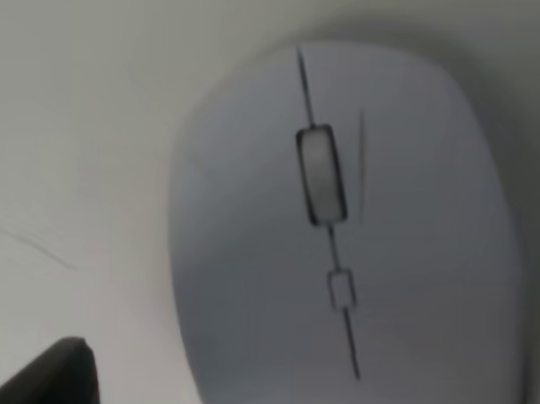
I want to know how far the mouse @ (343,258) is from the camera. Round it.
Answer:
12 cm
image from the wrist: is it up or down to get on the mouse @ (343,258)
Answer:
Up
